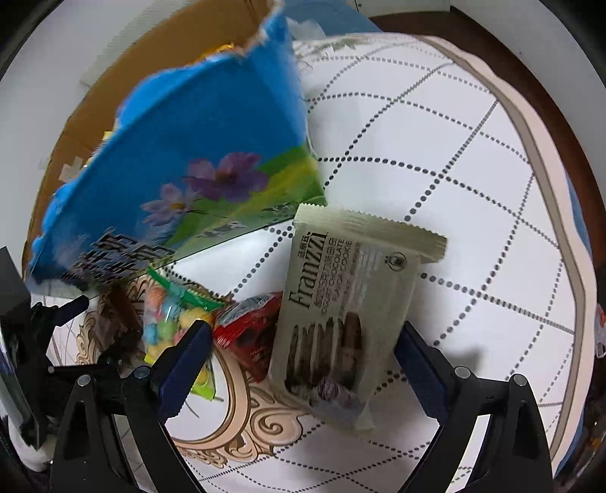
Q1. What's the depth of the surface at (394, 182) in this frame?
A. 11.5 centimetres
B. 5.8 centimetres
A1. A

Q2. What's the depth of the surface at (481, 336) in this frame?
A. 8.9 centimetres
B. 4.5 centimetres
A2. A

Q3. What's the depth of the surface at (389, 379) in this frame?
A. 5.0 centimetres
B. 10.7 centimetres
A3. B

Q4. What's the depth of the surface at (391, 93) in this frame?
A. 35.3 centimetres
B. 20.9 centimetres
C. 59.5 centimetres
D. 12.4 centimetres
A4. D

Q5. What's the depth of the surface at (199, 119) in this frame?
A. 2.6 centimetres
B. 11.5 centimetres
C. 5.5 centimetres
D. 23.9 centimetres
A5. C

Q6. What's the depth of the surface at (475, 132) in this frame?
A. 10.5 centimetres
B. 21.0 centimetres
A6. A

